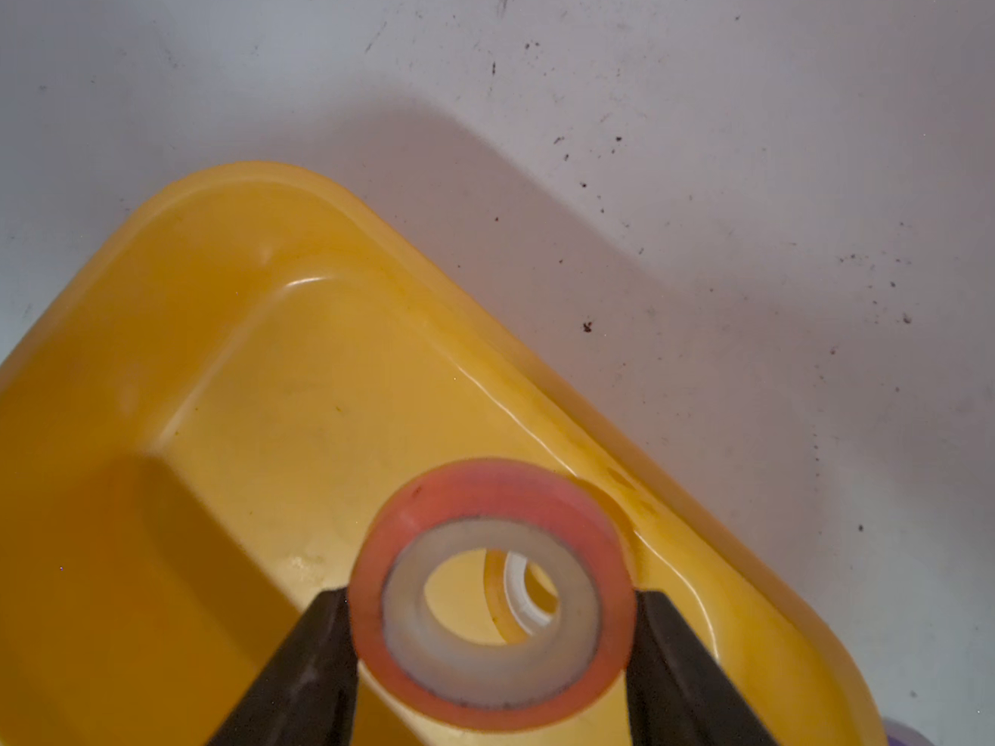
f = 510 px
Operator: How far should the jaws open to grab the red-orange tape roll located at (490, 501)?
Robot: 52 millimetres
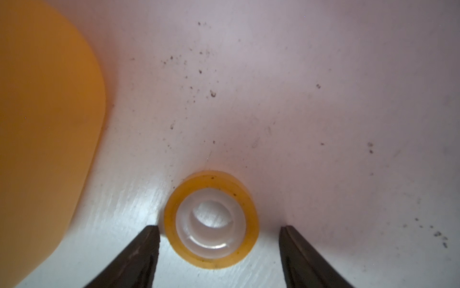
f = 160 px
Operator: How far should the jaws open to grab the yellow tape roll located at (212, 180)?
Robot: 54 millimetres
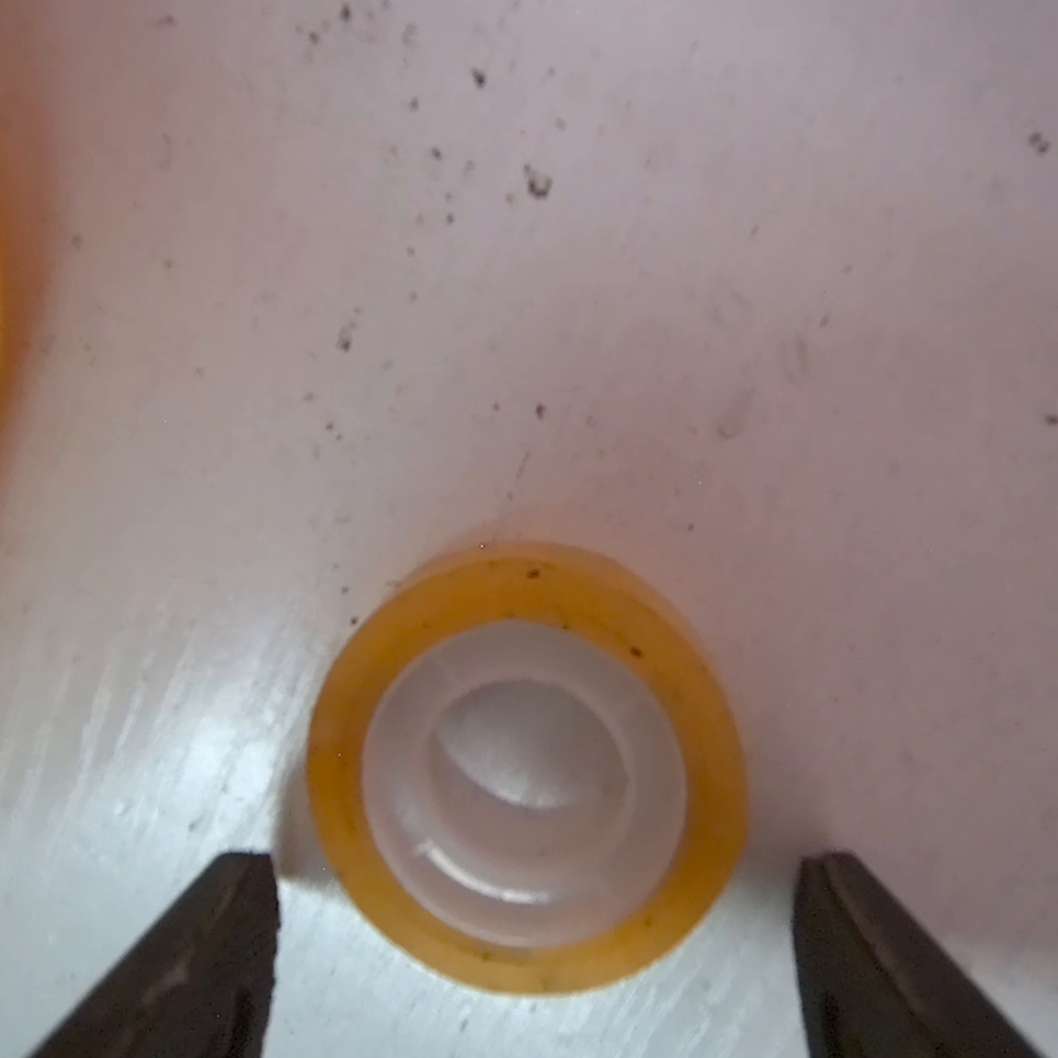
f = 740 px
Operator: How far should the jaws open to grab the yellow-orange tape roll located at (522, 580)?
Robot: 54 millimetres
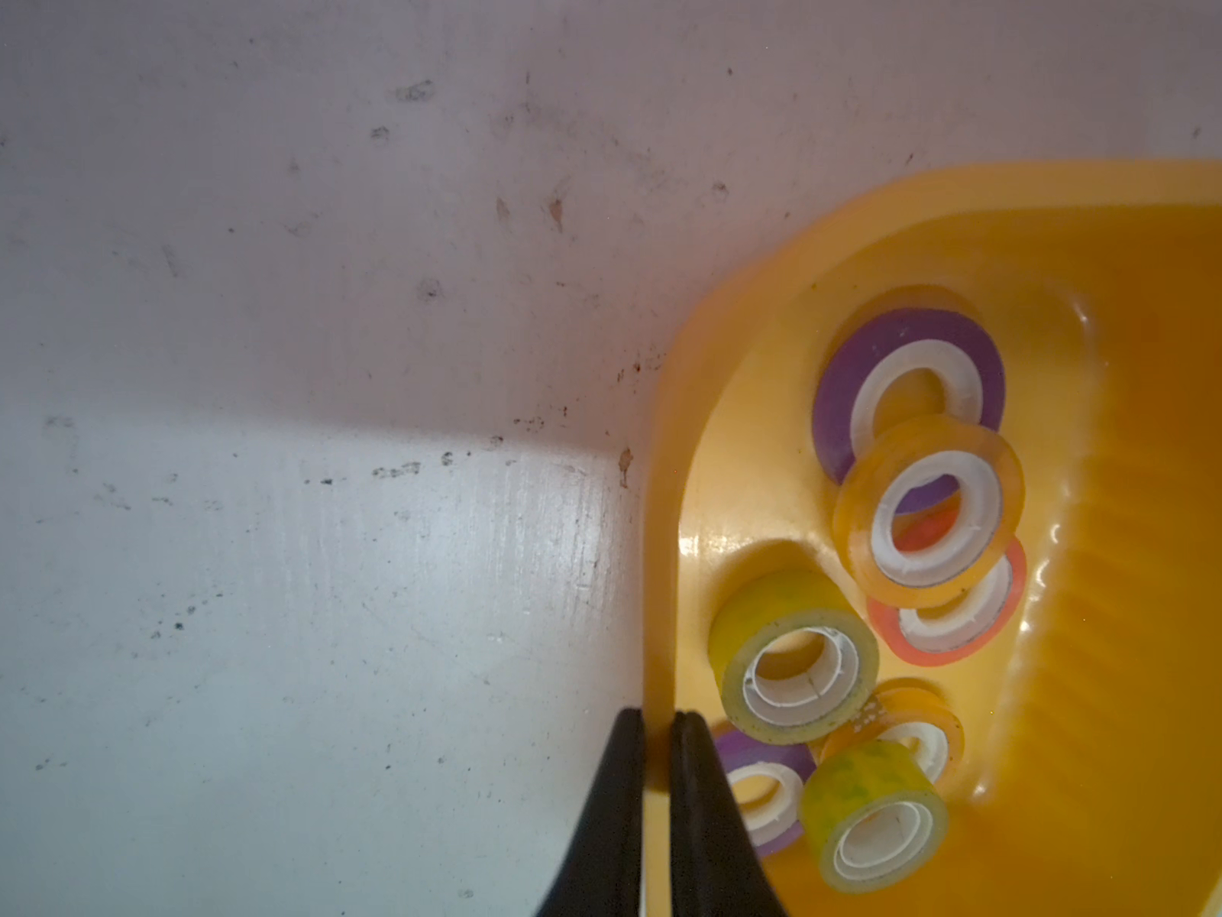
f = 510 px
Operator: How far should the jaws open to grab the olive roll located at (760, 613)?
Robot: 47 millimetres
